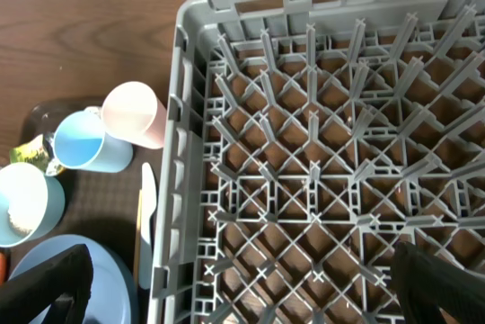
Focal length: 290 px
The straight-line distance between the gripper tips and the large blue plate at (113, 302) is 37.8 cm.
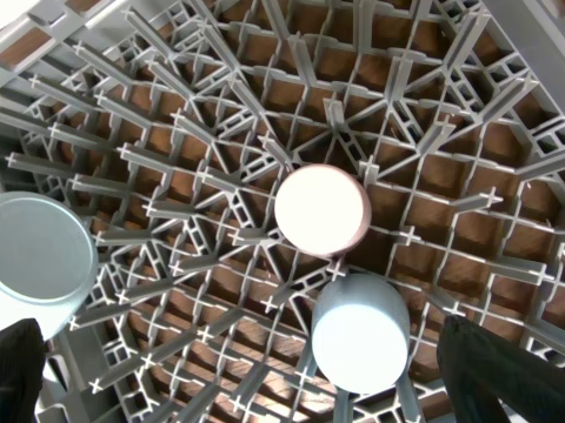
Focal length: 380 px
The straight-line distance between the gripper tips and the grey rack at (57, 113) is 41.2 cm.
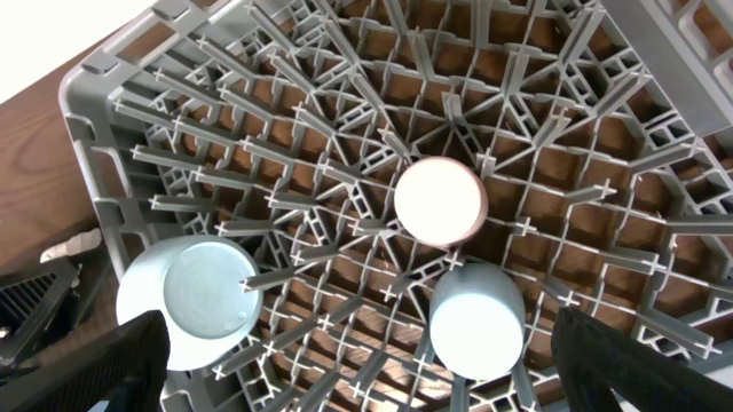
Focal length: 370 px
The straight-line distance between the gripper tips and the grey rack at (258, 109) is 31.1 cm.
